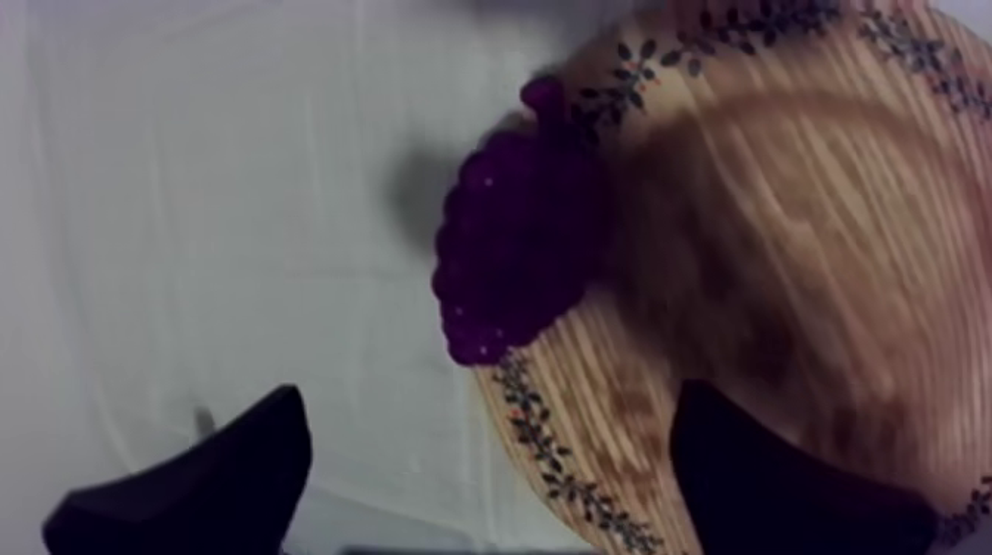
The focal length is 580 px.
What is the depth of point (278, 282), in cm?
33.3
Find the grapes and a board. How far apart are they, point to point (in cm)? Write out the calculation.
Grapes: at (517, 259), depth ~ 21.1 cm
Board: at (797, 222), depth ~ 21.6 cm
Offset in the image plane ~ 11.7 cm
Depth offset = 21.6 - 21.1 = 0.5 cm
Straight-line distance = sqrt(offset in the image plane**2 + depth offset**2) = sqrt(11.7**2 + 0.5**2) = 11.7 cm
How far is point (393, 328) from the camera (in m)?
0.310
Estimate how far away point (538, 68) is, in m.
0.237
